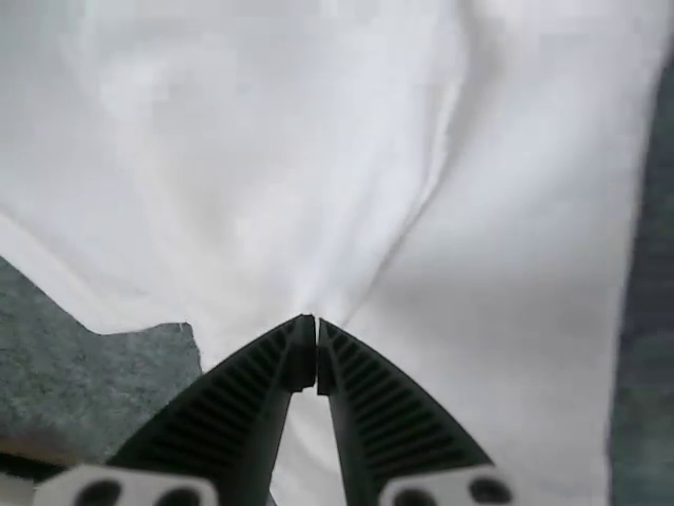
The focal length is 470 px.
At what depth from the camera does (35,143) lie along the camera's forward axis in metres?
0.137

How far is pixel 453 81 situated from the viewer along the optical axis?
11.6 cm

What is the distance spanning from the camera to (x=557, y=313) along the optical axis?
152mm

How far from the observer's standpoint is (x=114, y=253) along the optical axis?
0.157m

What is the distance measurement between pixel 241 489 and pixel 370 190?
82 millimetres

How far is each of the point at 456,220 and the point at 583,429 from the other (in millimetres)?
105

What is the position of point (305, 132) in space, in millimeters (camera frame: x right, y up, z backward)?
(-11, 32, -127)

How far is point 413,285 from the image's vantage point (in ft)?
0.498

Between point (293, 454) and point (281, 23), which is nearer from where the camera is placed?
point (281, 23)

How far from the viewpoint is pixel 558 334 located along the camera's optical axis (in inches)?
6.19

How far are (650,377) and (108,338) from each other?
0.196m

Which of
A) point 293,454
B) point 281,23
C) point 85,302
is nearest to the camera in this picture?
point 281,23

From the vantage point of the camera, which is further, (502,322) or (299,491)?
(299,491)

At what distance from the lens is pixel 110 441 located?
0.214 m

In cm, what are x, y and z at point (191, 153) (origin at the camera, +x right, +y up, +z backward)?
(-4.4, 2.8, -13.4)

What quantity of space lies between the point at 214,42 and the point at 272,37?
1.5 cm

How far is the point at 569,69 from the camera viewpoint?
0.111 m

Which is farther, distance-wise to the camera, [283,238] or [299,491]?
[299,491]

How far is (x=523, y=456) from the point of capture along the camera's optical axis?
19.3 centimetres

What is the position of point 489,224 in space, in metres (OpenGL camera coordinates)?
(0.041, 0.008, -0.137)

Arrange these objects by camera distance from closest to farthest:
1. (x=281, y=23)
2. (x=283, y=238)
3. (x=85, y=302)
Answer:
(x=281, y=23)
(x=283, y=238)
(x=85, y=302)

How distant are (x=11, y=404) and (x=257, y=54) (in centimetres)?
19.0

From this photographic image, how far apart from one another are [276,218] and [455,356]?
80 millimetres
